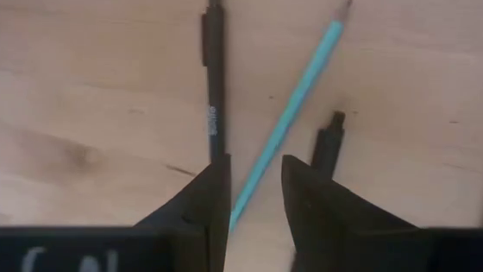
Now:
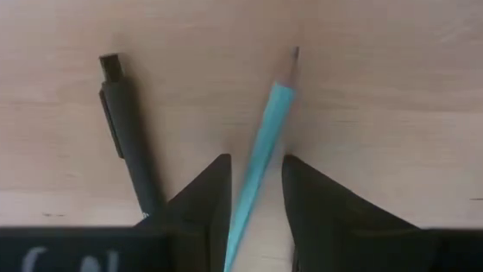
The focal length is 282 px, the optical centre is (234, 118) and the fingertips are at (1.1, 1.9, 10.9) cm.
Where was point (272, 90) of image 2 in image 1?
[329, 29]
